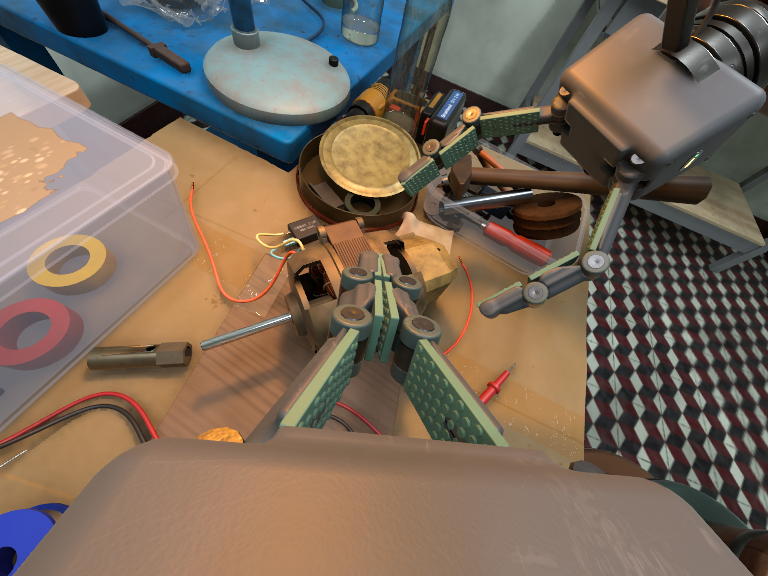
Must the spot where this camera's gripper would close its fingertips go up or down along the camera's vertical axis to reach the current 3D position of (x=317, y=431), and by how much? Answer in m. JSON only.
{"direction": "down", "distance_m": 0.029}

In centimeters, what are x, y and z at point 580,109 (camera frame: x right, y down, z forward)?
(13.2, -12.0, 19.5)

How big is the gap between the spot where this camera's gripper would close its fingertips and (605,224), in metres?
0.154

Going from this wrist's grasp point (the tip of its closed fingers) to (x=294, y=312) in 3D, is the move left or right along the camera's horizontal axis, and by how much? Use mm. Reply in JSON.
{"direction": "left", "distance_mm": 66}

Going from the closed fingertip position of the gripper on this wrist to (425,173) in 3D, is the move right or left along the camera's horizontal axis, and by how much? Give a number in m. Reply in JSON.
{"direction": "right", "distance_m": 0.041}

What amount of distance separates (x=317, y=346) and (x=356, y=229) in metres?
0.098

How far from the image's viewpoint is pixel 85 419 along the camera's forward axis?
0.229 metres

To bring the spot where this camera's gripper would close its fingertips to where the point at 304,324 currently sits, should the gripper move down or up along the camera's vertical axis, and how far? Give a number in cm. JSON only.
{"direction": "down", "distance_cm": 3.2}

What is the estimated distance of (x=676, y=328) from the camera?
140.4 cm

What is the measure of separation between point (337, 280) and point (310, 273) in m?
0.079

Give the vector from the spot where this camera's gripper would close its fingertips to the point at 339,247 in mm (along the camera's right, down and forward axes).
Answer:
(-30, -28, 54)

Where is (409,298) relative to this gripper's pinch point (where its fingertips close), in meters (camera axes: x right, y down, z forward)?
(0.016, 0.008, -0.032)

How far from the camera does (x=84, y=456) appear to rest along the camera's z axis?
219 mm

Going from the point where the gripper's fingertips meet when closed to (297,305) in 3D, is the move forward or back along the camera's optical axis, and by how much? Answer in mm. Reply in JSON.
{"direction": "forward", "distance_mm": 57}

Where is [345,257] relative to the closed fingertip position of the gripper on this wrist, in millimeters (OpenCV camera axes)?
(-25, -20, 51)

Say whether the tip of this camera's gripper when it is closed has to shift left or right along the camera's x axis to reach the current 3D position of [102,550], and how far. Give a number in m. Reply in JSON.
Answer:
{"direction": "left", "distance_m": 0.024}

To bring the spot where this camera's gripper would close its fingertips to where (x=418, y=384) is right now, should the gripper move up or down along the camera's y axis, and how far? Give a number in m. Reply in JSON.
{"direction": "down", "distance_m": 0.038}

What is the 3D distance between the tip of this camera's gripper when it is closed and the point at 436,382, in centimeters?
8.6

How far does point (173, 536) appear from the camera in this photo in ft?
0.101
